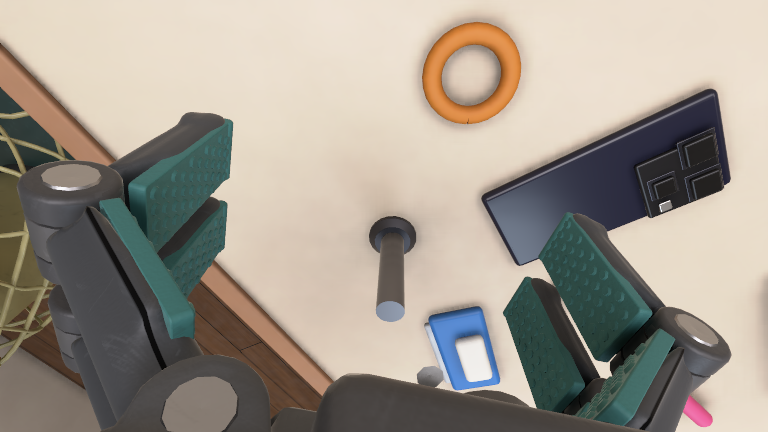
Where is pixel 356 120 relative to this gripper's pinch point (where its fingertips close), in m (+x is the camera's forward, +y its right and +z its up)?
(0.120, -0.020, 0.069)

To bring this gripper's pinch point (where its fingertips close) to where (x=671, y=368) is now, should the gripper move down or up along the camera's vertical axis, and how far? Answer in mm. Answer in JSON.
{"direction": "down", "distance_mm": 26}

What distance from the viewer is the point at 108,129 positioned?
10.49 inches

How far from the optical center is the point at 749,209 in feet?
0.920

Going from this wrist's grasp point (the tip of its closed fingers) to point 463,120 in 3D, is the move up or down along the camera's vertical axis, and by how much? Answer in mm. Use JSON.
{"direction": "up", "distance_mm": 66}

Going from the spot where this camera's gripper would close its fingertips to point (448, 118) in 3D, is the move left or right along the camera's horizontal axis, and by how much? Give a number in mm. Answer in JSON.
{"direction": "right", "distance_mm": 40}

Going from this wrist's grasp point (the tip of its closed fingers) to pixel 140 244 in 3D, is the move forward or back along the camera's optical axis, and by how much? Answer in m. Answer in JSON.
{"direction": "back", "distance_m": 0.071}

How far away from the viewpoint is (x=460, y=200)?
286mm

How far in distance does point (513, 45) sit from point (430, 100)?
0.056 meters

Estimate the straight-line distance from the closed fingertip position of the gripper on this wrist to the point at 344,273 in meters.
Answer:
0.200

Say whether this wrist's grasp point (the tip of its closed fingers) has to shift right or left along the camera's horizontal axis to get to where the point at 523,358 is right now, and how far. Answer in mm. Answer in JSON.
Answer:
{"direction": "right", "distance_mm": 47}

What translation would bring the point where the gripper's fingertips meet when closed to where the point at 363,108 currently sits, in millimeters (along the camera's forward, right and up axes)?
(116, -15, 76)

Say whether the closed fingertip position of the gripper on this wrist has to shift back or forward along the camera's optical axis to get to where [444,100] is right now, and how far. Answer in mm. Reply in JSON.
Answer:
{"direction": "forward", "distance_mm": 101}

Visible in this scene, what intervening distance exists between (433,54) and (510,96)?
54mm

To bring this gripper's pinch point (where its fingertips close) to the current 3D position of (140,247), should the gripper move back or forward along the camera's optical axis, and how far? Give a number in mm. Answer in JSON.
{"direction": "back", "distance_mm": 72}

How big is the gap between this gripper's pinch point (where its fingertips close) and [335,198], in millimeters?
158

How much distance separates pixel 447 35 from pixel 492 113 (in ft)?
0.179

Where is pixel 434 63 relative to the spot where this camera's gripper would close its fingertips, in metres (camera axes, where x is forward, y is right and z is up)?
(0.089, 0.029, 0.095)

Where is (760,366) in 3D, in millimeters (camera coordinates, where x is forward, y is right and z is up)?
(370, 366, -146)

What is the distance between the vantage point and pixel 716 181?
9.93 inches
